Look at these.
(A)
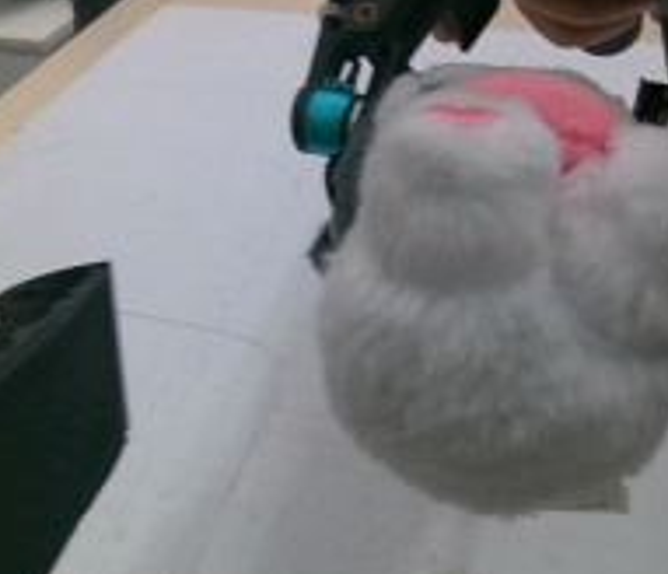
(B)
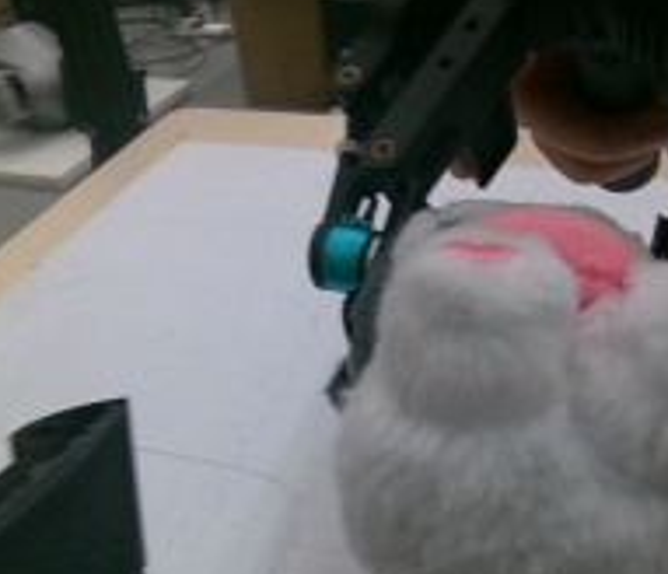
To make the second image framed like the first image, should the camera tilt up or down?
Down

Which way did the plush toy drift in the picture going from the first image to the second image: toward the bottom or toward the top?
Toward the bottom

